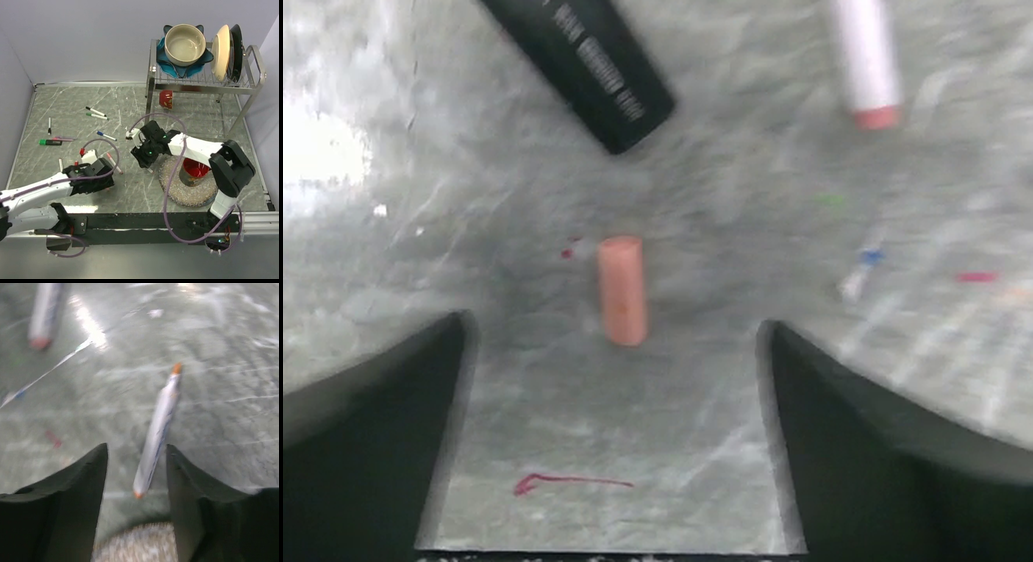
<question>How far does the camera sit from the black marker barrel near (553,22)? [cm] Answer in a sentence.</question>
<answer>The depth of the black marker barrel near (553,22) is 13.9 centimetres.</answer>
<question>what is distance of the pale red pen cap near (622,289) to the camera
[cm] Answer in a sentence.</question>
<answer>Along the camera's viewing axis, the pale red pen cap near (622,289) is 17.6 centimetres out.</answer>
<question>In this picture, how far from the camera is the point at (984,266)? [cm] Use a full sentence.</question>
<answer>The distance between the camera and the point at (984,266) comes out to 21.8 centimetres.</answer>
<question>Depth estimate for the point at (692,217), please. [cm] Tell me briefly.</question>
<answer>The point at (692,217) sits 18.2 centimetres from the camera.</answer>
<question>Tell me the distance from the viewpoint to the counter near (1017,271). [cm] Answer in a sentence.</question>
<answer>Relative to the camera, the counter near (1017,271) sits at a depth of 22.3 centimetres.</answer>
<question>What depth does the camera see the point at (909,262) at? [cm] Answer in a sentence.</question>
<answer>The picture puts the point at (909,262) at a depth of 20.9 centimetres.</answer>
<question>So how far away from us is the white marker near (853,6) in this picture? [cm] Tell me briefly.</question>
<answer>The white marker near (853,6) sits 16.1 centimetres from the camera.</answer>
<question>Can you tell me which is farther away, the point at (417,500) or the point at (826,207)? Answer in a sentence.</question>
<answer>Of the pair the point at (417,500) and the point at (826,207), the one farther out is the point at (826,207).</answer>
